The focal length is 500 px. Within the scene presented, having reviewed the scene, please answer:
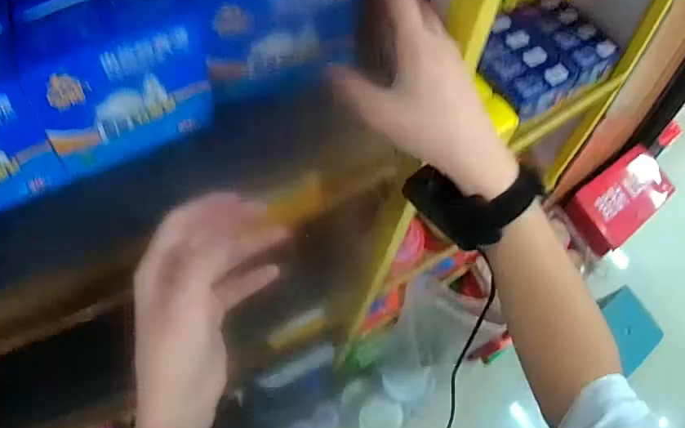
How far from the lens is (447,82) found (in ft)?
1.006

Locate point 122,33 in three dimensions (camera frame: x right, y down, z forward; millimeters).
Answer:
(-148, -117, 297)

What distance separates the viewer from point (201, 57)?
0.341 meters

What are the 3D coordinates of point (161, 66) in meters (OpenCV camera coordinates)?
(-0.128, -0.101, 0.326)

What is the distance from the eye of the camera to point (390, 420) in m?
1.294

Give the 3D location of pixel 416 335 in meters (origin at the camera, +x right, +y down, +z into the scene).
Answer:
(0.209, 0.349, 1.386)

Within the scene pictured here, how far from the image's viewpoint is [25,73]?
273 mm

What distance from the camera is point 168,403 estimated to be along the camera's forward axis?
26.6cm

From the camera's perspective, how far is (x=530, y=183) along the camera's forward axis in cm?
31.0

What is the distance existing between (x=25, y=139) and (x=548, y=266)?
37.7 centimetres

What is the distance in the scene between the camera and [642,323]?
4.437 ft

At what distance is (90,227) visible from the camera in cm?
35.8

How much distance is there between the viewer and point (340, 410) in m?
1.258
